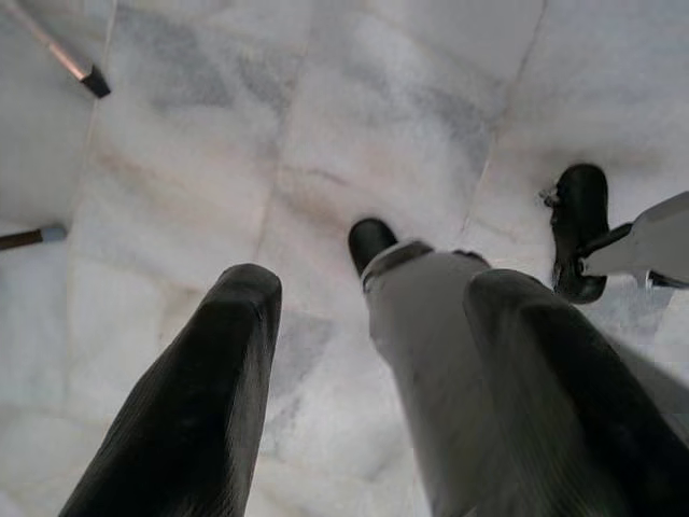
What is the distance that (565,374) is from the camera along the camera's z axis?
0.065 m

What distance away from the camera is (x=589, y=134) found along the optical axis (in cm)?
58.9

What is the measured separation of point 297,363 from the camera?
2.108 feet

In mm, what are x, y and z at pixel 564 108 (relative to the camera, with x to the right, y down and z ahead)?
(281, -204, 585)

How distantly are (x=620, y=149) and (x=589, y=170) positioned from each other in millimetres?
59

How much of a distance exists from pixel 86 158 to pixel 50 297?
211 mm

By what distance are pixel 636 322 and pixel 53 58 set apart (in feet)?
2.899

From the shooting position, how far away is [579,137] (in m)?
0.590

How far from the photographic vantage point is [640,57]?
1.880 feet

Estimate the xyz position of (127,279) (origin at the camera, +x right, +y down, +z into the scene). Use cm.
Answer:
(-32.5, 2.6, 62.8)

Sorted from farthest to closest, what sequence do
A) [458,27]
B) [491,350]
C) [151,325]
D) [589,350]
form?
[151,325], [458,27], [491,350], [589,350]

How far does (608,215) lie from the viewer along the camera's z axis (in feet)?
1.989

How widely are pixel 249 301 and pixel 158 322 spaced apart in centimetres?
62.6

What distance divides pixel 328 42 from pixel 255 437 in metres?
0.591

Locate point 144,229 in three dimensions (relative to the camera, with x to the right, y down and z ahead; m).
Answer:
(-0.294, -0.044, 0.617)

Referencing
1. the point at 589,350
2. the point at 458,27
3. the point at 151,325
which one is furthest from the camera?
the point at 151,325

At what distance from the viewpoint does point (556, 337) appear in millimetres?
70

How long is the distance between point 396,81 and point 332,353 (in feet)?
1.273

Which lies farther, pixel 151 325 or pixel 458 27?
pixel 151 325

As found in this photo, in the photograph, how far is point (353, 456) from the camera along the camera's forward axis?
66.5 centimetres

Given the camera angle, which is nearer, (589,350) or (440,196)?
(589,350)

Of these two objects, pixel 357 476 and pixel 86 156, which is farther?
pixel 357 476

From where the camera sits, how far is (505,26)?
1.869 feet
